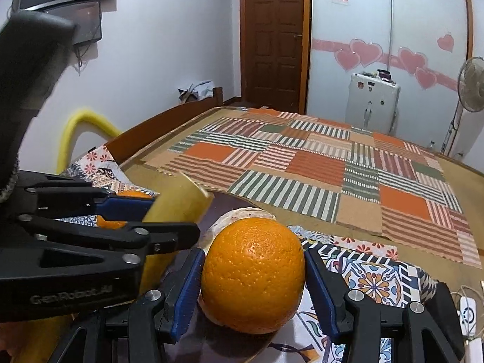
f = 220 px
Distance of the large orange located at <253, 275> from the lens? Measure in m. Looks like 0.090m.
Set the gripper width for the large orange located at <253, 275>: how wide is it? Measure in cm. Best guess: 5.0cm.
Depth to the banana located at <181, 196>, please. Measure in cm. 13.8cm from the camera.
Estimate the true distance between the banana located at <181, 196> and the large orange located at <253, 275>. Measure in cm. 7.6cm or so.
